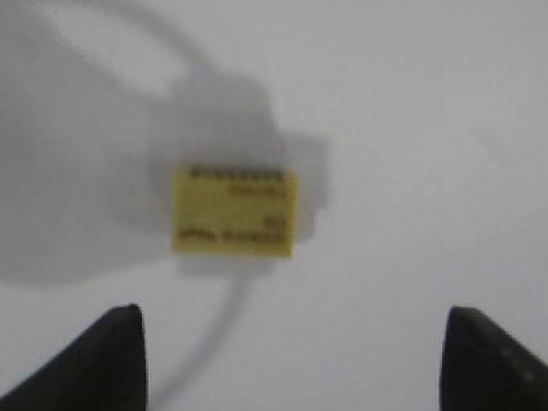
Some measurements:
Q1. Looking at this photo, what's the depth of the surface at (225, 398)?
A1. 19.4cm

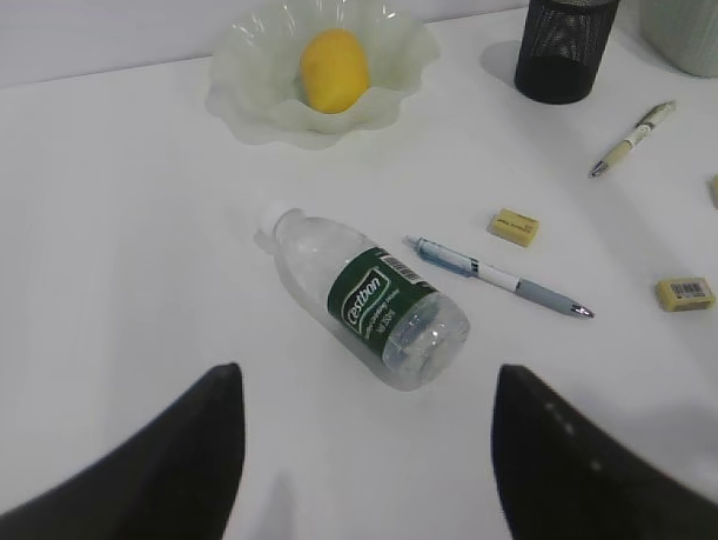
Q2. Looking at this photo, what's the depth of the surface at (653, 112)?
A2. 54.1cm

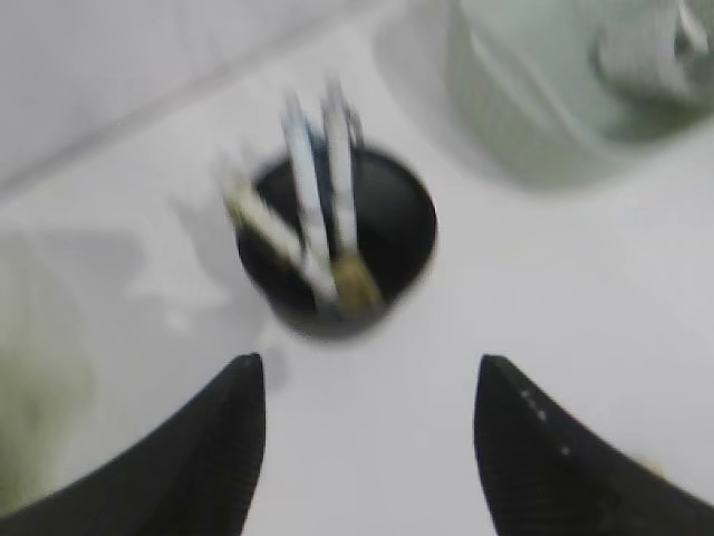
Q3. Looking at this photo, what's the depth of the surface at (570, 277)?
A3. 32.1cm

